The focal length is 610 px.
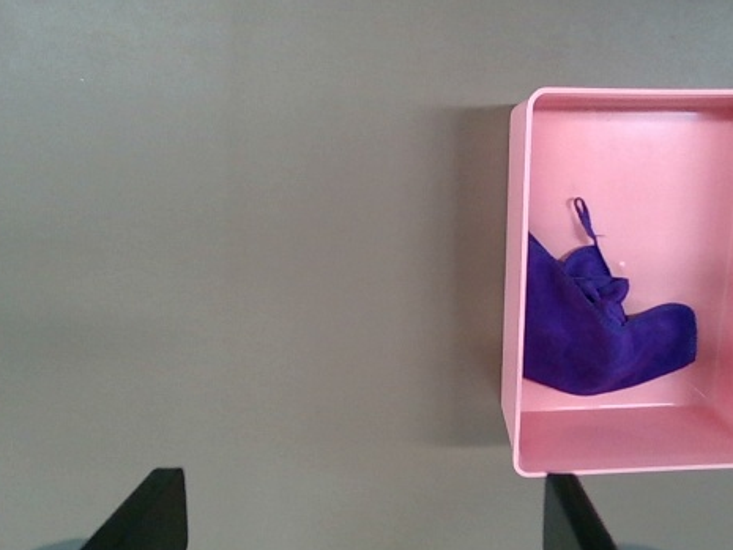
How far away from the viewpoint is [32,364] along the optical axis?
1.997 feet

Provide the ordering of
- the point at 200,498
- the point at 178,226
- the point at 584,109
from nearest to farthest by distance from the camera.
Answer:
the point at 584,109 → the point at 178,226 → the point at 200,498

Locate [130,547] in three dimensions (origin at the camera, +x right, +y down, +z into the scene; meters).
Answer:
(-0.047, 0.054, 0.125)

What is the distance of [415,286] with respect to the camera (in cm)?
58.3

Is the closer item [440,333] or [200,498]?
[440,333]

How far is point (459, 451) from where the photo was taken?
2.059 ft

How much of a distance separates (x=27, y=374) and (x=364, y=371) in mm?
325

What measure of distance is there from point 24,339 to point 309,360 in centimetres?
27.0

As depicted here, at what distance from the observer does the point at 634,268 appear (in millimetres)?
576

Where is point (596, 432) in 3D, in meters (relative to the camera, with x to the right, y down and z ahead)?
(0.221, 0.151, 0.571)

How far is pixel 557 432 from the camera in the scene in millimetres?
574

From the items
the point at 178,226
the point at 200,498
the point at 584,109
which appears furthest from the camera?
the point at 200,498

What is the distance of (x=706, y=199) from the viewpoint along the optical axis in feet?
1.83

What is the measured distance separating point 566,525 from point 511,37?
0.49m

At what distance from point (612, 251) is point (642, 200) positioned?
55 mm

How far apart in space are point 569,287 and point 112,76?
44.4 centimetres

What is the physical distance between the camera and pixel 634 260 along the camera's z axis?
574mm

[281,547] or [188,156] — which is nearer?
[188,156]

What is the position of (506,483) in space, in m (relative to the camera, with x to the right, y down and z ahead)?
(0.149, 0.219, 0.636)

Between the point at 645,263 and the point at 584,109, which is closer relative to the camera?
the point at 584,109

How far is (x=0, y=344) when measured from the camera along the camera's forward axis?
0.60 meters

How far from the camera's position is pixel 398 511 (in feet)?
2.12

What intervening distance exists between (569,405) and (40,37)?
59.5 centimetres
